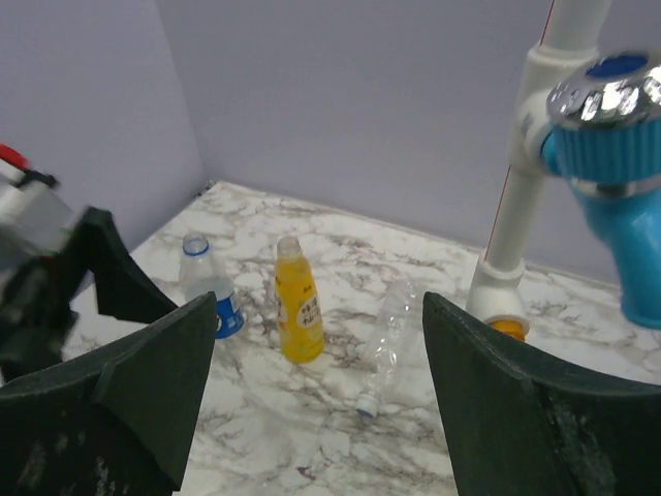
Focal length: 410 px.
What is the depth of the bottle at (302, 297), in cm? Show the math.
Actual size ≈ 5.2 cm
Opposite edges: (278, 301), (317, 296)
Size in pixels = √((317 − 278)² + (301 − 296)²) = 39 px
Distance = focal length × actual size / size in pixels = 410 × 5.2 / 39 = 54.7 cm
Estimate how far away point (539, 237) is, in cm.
73.1
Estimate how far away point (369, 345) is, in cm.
63.6
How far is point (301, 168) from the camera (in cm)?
88.1
